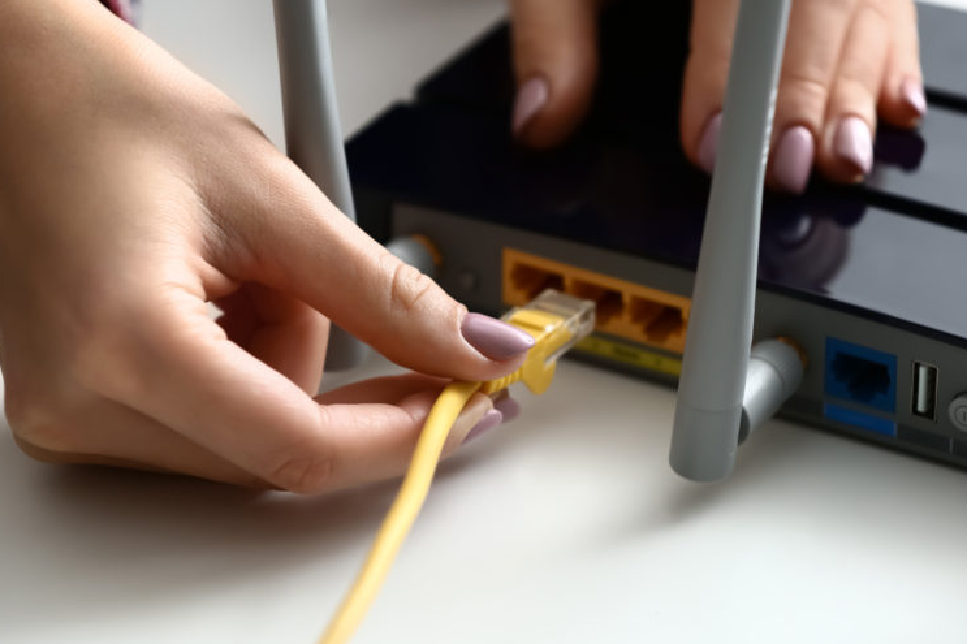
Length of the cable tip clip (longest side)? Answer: around 0.031 metres
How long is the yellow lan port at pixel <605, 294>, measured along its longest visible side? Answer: around 0.048 metres
